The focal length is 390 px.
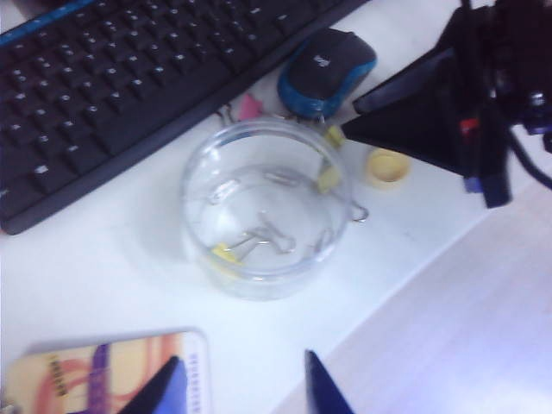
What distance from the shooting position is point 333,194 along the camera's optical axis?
0.291 metres

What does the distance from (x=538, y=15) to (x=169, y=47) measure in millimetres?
248

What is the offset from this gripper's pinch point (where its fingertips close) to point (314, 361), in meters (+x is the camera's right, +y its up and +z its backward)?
(0.017, 0.002, 0.002)

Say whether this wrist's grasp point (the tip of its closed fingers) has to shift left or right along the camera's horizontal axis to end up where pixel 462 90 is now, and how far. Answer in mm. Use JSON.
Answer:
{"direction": "right", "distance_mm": 96}

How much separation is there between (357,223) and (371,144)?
0.064m

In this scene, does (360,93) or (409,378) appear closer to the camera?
(409,378)

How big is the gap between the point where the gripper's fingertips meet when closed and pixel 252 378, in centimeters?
16.2

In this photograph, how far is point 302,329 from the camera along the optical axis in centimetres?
25.5

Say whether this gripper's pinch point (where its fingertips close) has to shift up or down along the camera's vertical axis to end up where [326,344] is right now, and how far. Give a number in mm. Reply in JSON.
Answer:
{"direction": "down", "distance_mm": 50}

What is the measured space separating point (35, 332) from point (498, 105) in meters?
0.294

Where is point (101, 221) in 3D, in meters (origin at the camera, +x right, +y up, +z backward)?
(-0.128, -0.009, -0.276)

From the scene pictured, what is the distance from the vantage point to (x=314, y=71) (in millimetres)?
297

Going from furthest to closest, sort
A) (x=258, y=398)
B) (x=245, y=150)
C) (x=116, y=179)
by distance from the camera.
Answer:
(x=116, y=179), (x=245, y=150), (x=258, y=398)

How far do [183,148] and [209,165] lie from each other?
61mm

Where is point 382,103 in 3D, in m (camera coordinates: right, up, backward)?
(0.066, 0.070, -0.263)

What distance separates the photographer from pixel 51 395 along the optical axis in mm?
223

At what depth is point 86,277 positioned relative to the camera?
260 millimetres

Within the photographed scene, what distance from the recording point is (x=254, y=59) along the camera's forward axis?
31.9 centimetres

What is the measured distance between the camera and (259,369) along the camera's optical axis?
244mm

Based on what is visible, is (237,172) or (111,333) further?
(237,172)

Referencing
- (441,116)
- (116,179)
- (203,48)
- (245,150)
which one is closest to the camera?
(441,116)

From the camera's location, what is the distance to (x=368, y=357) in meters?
0.305

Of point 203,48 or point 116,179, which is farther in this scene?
point 203,48

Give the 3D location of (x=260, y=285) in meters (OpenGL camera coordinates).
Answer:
(-0.016, -0.051, -0.261)

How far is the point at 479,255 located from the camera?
0.343 meters

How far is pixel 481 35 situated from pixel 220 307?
0.723ft

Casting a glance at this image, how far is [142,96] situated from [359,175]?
174mm
